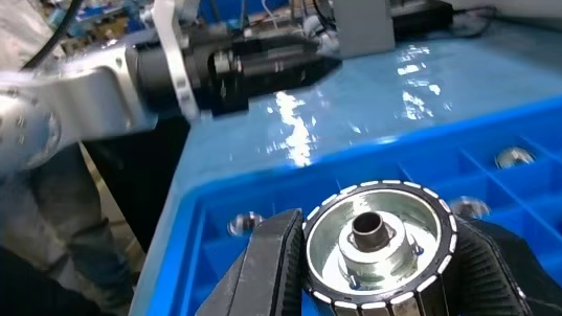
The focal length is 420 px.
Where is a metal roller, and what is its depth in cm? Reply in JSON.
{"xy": [382, 238], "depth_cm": 8.3}
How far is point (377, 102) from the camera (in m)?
0.557
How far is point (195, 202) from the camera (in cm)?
30.2
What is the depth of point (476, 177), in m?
0.277
